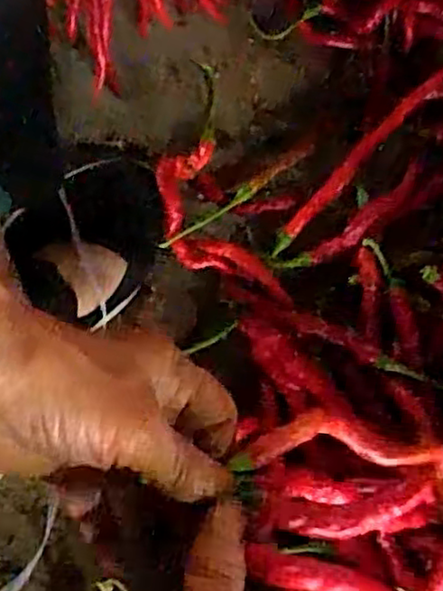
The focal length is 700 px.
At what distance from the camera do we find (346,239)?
44.6 cm

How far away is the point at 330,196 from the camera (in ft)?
1.50

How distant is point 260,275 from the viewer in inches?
17.42

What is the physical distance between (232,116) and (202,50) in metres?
0.06

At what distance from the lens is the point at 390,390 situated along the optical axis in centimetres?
42.0

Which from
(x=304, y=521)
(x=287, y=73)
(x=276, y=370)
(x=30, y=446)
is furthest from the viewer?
(x=287, y=73)

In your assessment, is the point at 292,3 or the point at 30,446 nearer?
the point at 30,446

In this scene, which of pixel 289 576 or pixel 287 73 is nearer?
pixel 289 576

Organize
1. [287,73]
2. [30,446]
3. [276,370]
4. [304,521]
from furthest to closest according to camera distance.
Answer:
[287,73] → [276,370] → [304,521] → [30,446]

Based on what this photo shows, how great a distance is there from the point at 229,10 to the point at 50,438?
36.0cm

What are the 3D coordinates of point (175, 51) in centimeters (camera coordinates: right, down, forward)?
(-3.3, -17.6, 49.7)

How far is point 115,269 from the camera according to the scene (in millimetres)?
415

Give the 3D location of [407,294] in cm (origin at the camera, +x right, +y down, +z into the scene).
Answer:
(11.4, -0.1, 43.2)

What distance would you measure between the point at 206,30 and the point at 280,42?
54mm

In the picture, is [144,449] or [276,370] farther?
[276,370]

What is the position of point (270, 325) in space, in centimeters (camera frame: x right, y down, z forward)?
(3.0, 1.8, 43.5)

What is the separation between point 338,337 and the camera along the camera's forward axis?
42.9 centimetres

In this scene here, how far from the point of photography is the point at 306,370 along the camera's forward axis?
0.43 m

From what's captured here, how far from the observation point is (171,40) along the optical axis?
19.59 inches

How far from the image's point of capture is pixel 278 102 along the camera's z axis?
1.597 ft

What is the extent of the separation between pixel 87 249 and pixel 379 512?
0.22 metres

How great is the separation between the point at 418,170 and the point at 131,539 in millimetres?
293

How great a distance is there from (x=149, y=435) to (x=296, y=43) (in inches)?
13.31
